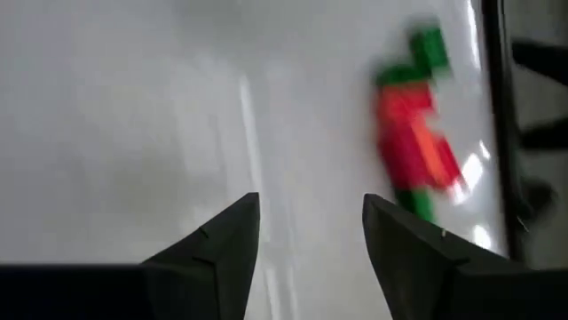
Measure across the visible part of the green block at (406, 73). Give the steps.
True size ≈ 5.4 cm
Edge pixels: (376, 77), (423, 71)
Size in the image = √((423 − 376)² + (77 − 71)²) = 47 px
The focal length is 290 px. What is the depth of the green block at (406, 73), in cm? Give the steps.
Distance = focal length × true size / size in the image = 290 × 5.4 / 47 = 33.3 cm
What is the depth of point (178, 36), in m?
0.24
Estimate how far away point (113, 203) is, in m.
0.22
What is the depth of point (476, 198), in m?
0.38
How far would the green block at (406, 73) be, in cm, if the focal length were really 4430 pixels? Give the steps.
Distance = focal length × true size / size in the image = 4430 × 5.4 / 47 = 509.0 cm
